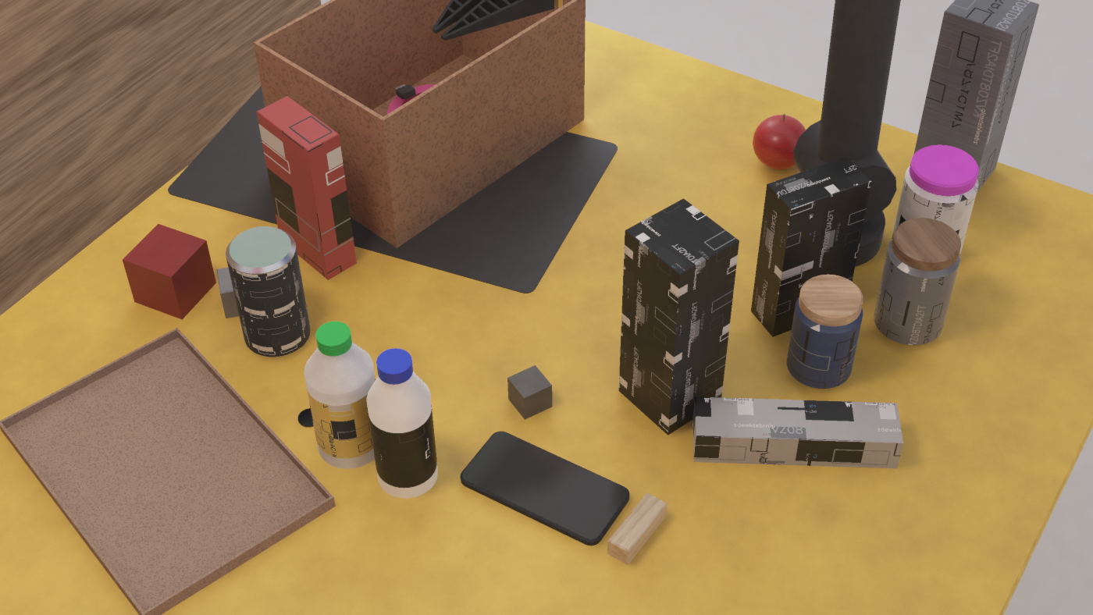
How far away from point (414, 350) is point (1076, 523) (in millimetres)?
1135

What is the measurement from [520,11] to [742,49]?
5.689 feet

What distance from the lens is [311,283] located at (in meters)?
1.524

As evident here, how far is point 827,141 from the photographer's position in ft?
4.766

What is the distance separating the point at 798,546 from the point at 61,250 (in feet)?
3.470

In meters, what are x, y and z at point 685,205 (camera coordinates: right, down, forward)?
(0.122, -0.090, 1.288)

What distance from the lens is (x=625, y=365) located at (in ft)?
4.520

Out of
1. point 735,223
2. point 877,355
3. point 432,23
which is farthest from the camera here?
point 432,23

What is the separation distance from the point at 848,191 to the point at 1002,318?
0.800 ft

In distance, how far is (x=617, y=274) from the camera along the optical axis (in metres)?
1.530

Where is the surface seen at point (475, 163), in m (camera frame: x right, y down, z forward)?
(-0.077, -0.157, 1.594)

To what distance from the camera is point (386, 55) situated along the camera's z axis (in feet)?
5.573

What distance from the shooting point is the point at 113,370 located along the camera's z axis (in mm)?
1433

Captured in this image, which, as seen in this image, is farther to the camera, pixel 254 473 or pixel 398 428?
pixel 254 473

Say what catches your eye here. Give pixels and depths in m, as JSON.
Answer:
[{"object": "tray", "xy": [165, 471], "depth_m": 1.344}]

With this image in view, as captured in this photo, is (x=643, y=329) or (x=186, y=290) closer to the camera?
(x=643, y=329)

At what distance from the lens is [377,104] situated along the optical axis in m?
1.730

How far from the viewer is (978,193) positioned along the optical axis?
1.617m
